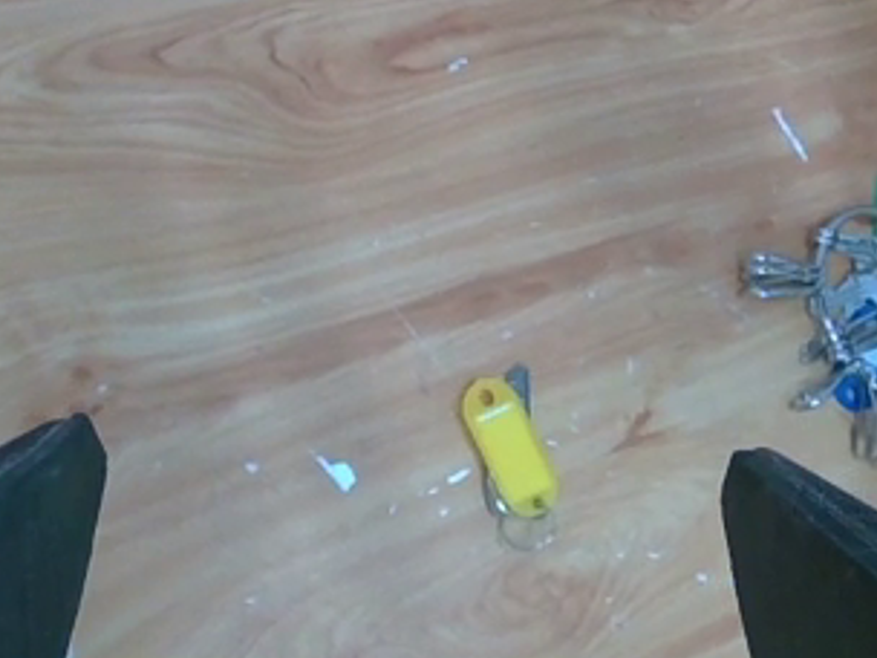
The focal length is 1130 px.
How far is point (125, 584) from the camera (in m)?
0.326
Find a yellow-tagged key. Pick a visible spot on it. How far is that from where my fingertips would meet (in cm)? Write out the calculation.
Where the fingertips would meet: at (404, 460), depth ≈ 14.9 cm
Yellow-tagged key: at (497, 422), depth ≈ 38.2 cm
Ahead = object depth - fingertip depth = 38.2 - 14.9 = 23.3 cm
Right of the fingertips ≈ 3.0 cm
Down from the fingertips ≈ 1.6 cm
Straight-line distance = sqrt(ahead^2 + right^2 + down^2) = sqrt(23.3^2 + 3.0^2 + 1.6^2) = 23.5 cm
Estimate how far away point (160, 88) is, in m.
0.370
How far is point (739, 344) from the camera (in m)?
0.438
